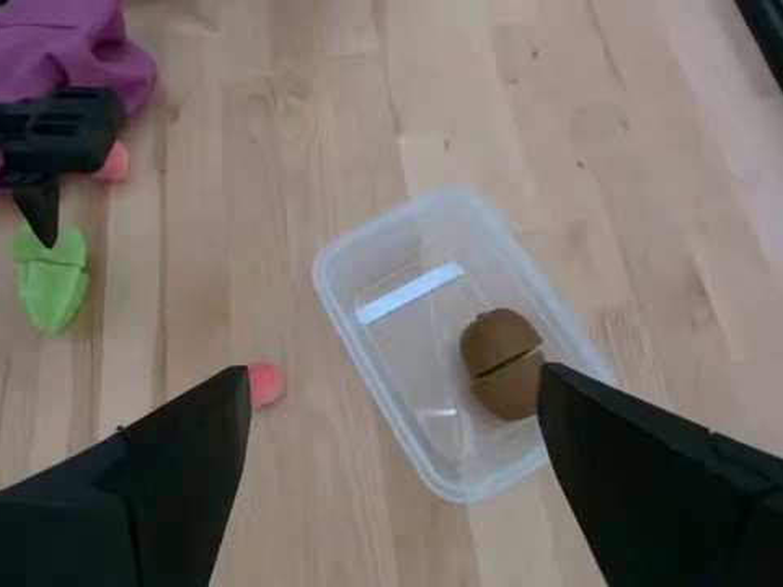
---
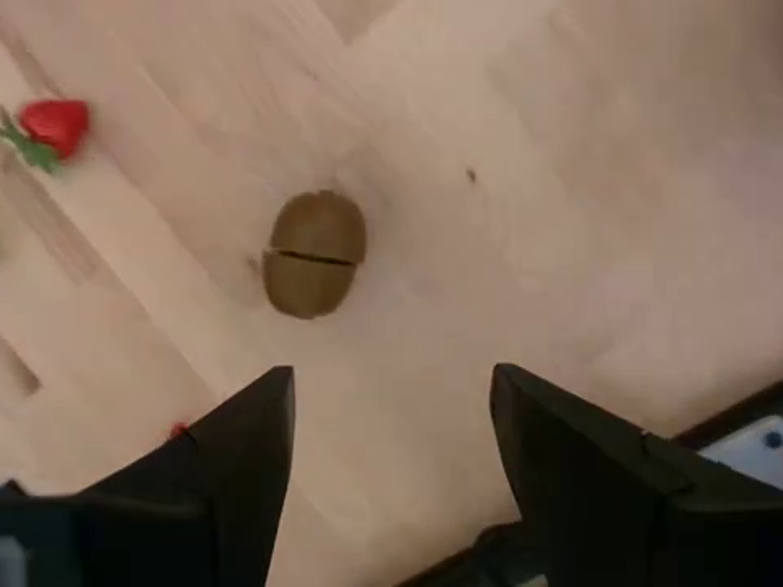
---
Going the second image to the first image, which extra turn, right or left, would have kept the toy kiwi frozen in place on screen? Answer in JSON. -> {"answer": "right"}
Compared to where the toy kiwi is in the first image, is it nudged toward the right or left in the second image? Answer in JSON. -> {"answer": "left"}
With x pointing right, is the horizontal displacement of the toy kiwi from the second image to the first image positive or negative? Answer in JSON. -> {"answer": "positive"}
